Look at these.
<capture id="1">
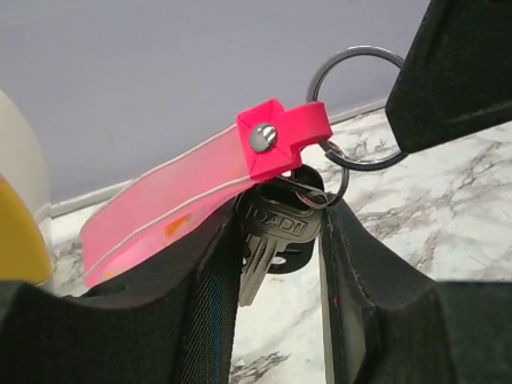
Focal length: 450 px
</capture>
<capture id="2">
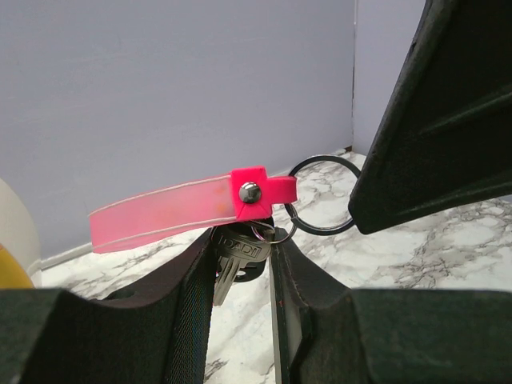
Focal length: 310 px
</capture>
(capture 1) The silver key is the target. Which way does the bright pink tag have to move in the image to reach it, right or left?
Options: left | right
right
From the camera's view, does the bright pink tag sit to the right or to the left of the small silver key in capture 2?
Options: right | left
left
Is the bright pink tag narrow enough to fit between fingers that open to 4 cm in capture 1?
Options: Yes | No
Yes
